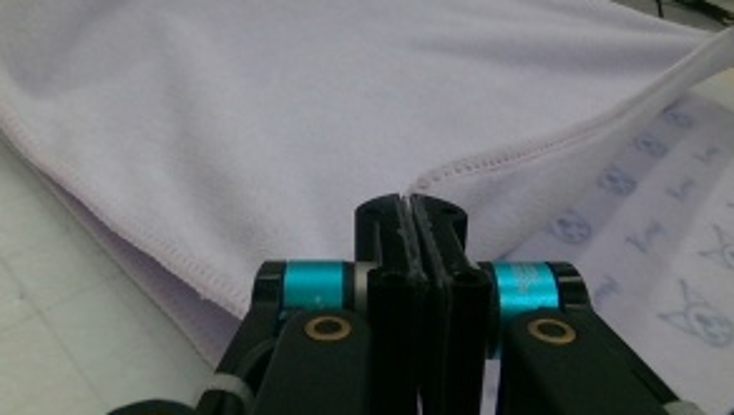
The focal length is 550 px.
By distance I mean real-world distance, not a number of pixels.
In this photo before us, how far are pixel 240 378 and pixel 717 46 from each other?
33.1 cm

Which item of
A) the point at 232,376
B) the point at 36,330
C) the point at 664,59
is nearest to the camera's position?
the point at 232,376

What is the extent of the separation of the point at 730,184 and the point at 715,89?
0.14 m

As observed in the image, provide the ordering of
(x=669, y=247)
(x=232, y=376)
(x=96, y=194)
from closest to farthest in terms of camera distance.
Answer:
(x=232, y=376) < (x=96, y=194) < (x=669, y=247)

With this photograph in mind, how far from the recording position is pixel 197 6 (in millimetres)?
254

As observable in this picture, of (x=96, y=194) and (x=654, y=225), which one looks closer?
(x=96, y=194)

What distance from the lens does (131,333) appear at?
0.15 metres

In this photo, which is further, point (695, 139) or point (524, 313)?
point (695, 139)

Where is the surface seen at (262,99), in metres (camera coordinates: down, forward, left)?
(-0.045, 0.227, 0.044)

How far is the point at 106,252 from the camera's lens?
0.553 ft

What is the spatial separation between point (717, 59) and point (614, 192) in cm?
11.6

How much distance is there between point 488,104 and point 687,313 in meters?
0.12

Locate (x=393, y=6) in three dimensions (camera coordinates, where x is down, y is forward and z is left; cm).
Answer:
(-11.3, 31.0, -1.5)

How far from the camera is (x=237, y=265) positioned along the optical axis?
6.26 inches

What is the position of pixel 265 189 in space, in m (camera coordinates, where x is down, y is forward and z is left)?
(-0.006, 0.184, 0.035)

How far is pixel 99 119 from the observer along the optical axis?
7.90 inches

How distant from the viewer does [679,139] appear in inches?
12.55

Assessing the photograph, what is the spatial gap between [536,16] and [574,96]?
0.09 metres

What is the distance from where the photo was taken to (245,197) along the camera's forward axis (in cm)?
17.9

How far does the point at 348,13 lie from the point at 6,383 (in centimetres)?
23.2

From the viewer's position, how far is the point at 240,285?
0.15 metres

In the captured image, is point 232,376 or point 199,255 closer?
point 232,376

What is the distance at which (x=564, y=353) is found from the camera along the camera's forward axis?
6.7 centimetres
